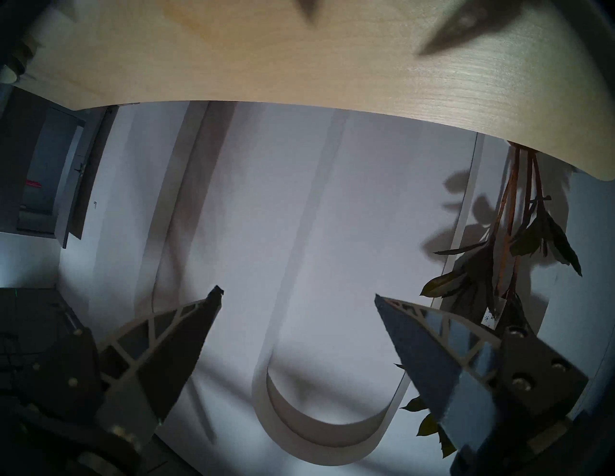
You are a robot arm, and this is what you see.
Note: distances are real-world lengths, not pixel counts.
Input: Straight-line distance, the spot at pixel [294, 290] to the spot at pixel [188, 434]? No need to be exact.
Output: Around 1.4 meters
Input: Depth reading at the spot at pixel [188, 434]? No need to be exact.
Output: Around 1.5 meters
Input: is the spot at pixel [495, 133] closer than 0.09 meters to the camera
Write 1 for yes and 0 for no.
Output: 0
